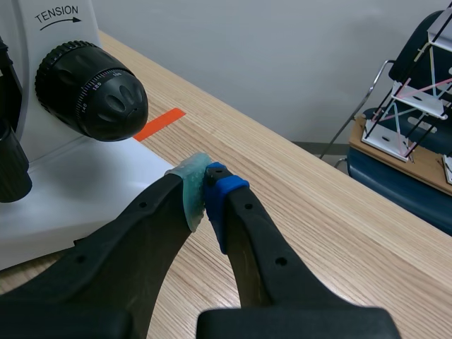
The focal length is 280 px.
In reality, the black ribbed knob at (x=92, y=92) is 6.9 centimetres wide.
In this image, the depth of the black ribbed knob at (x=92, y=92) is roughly 15.8 centimetres.
